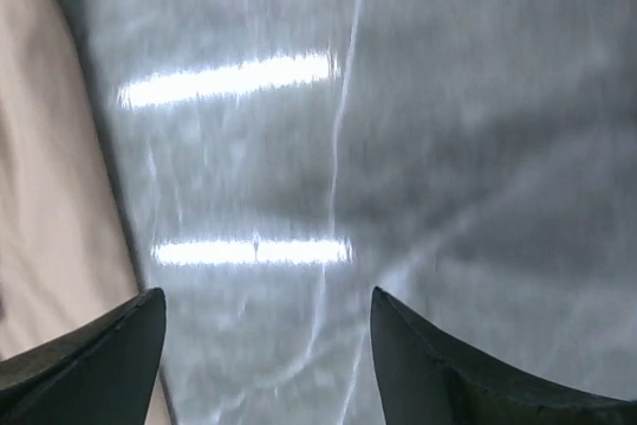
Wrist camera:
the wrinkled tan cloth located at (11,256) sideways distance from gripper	13.2 cm left.
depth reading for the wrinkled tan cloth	23.3 cm.
